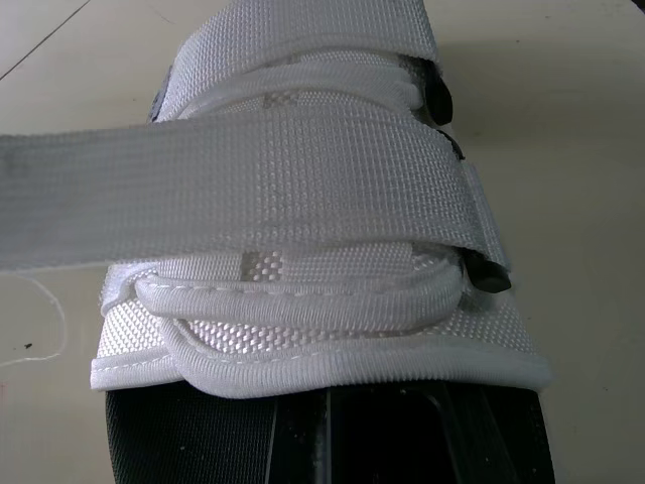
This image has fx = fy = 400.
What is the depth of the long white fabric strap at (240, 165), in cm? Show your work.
True size ~ 2.2 cm
Edges: (239, 113), (244, 249)
Size in pixels = sqrt((244 - 239)**2 + (249 - 113)**2) = 136 px
Distance = focal length * true size / size in pixels = 400 * 2.2 / 136 = 6.5 cm
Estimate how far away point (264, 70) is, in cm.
7.6
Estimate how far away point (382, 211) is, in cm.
6.3
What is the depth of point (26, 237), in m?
0.071
